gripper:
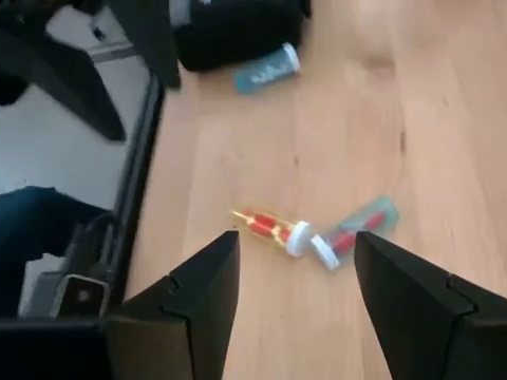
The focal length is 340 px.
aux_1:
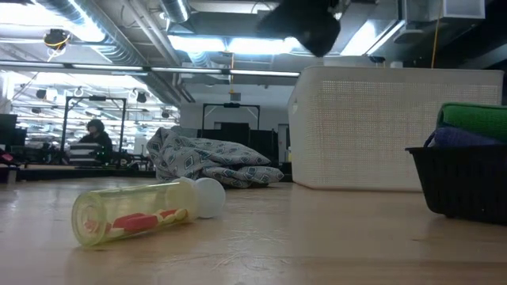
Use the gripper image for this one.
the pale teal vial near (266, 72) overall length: 7 centimeters
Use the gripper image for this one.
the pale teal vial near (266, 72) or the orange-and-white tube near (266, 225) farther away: The pale teal vial
